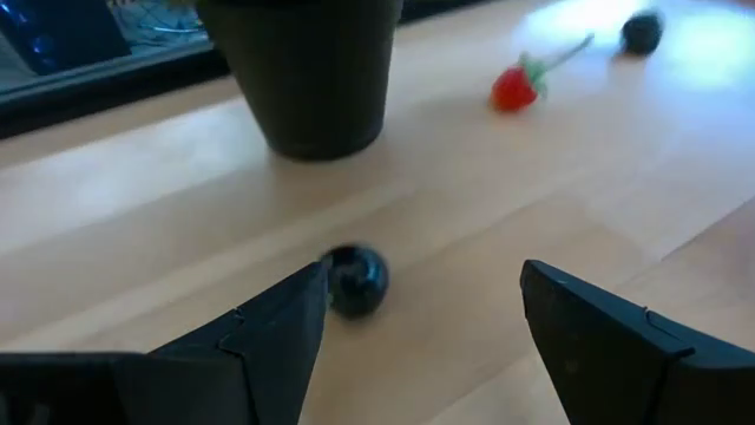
To widen the gap between the dark round berry at (353, 281) and the strawberry at (513, 89) by moving only the strawberry at (513, 89), should it be shoved left or right in the image?
(A) left
(B) right
(B)
If the camera's view of one object were obstructed by the other after lining them up, which would be doing the obstructing, the dark round berry at (353, 281) or the strawberry at (513, 89)?
(A) the dark round berry
(B) the strawberry
(A)
Suppose the dark round berry at (353, 281) and the strawberry at (513, 89) trade spots. Would the dark round berry at (353, 281) then be the one farther right in the image?
(A) yes
(B) no
(A)
In a re-render with exponential distance fog, which would show stronger contrast, the dark round berry at (353, 281) or the strawberry at (513, 89)?
(A) the strawberry
(B) the dark round berry
(B)
